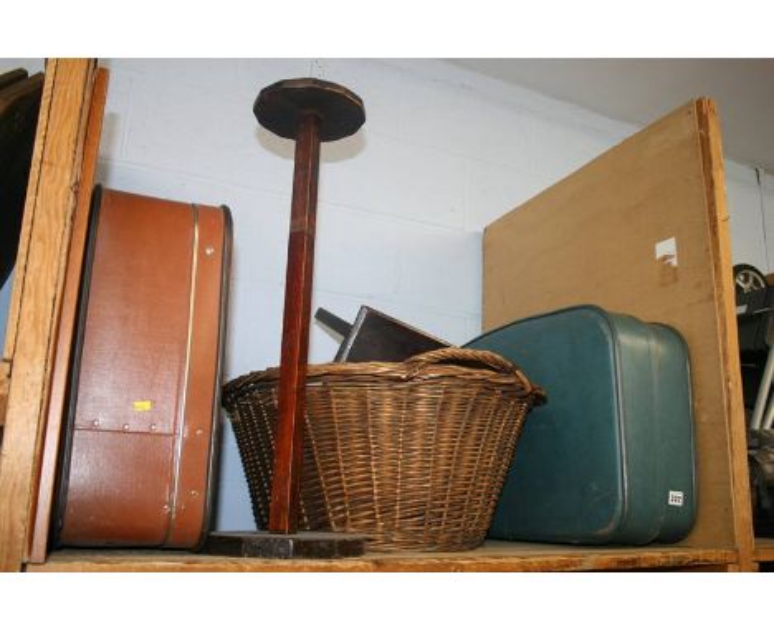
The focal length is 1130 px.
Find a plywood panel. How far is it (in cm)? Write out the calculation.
Location: (65, 326)
Edges: (35, 558), (101, 68)
Size in pixels = sqrt((101 - 35)^2 + (558 - 68)^2) = 494 px
True size ≈ 74.6 cm
Depth = focal length * true size / size in pixels = 1130 * 74.6 / 494 = 170.6 cm
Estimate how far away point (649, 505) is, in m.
2.23
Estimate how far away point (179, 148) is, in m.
2.88
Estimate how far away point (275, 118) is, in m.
2.15
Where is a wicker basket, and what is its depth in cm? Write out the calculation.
Location: (392, 447)
Edges: (240, 450), (515, 440)
Size in pixels = sqrt((515 - 240)^2 + (450 - 440)^2) = 275 px
True size ≈ 50.8 cm
Depth = focal length * true size / size in pixels = 1130 * 50.8 / 275 = 208.7 cm
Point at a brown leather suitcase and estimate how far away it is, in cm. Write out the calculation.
Location: (144, 376)
Edges: (128, 545), (164, 201)
Size in pixels = sqrt((164 - 128)^2 + (545 - 201)^2) = 346 px
True size ≈ 59.5 cm
Depth = focal length * true size / size in pixels = 1130 * 59.5 / 346 = 194.3 cm
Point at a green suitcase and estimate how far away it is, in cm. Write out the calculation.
Location: (599, 430)
Edges: (591, 306), (606, 543)
Size in pixels = sqrt((606 - 591)^2 + (543 - 306)^2) = 237 px
True size ≈ 48.6 cm
Depth = focal length * true size / size in pixels = 1130 * 48.6 / 237 = 231.7 cm
